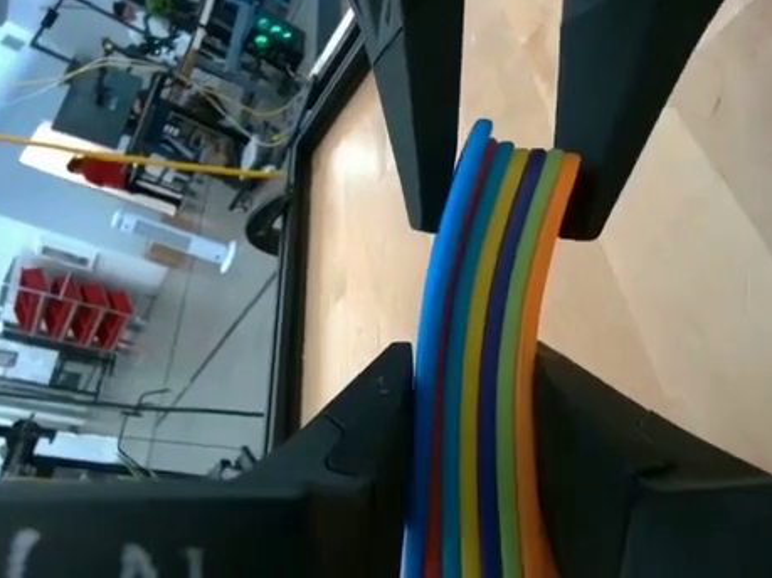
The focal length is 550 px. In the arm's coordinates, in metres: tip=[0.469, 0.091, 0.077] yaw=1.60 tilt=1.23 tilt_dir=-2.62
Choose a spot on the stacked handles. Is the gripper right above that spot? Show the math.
Stacked handles: pixel (485, 336)
Where the gripper would land: (699, 455)
Gap right in the picture ≈ 0.018 m (as if seen from straight overhead; perspective puts the point's pixel left of the landing spot)
Gap up in the picture ≈ -0.004 m
Picture right, in the arm's axes = (cos(yaw), sin(yaw)) = (cos(1.60), sin(1.60)) = (-0.029, 1.000)
Picture up, in the arm's axes = (-sin(yaw), cos(yaw)) = (-1.000, -0.029)
Move = gap right * picture right + gap up * picture up = 0.018 * (-0.029, 1.000) + (-0.004) * (-1.000, -0.029) = (0.003, 0.018) m
Goal = tip + move = (0.469, 0.091) + (0.003, 0.018) = (0.472, 0.109) m
Length of the move = sqrt(0.003^2 + 0.018^2) = 0.018 m
Lined up (within 0.02 m)? 0.018 < 0.02, so yes
